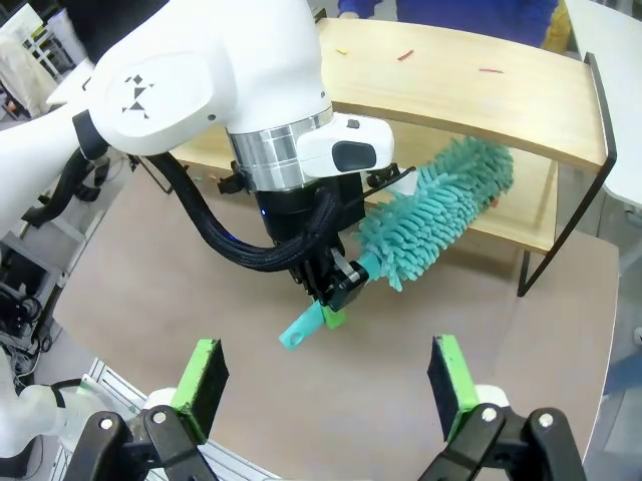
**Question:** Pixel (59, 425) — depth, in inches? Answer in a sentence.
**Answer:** The depth of pixel (59, 425) is 21.8 inches.

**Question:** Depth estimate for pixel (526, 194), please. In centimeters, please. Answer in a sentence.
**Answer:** The depth of pixel (526, 194) is 46.1 centimeters.

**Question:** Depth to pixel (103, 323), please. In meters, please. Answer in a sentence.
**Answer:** Along the camera's viewing axis, pixel (103, 323) is 0.701 meters out.

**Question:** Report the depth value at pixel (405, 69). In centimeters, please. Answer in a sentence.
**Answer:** The distance from the camera to pixel (405, 69) is 37.2 centimeters.

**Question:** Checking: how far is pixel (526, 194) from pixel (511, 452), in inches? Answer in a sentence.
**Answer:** The distance of pixel (526, 194) from pixel (511, 452) is about 18.6 inches.

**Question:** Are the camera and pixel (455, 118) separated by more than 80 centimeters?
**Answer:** nope

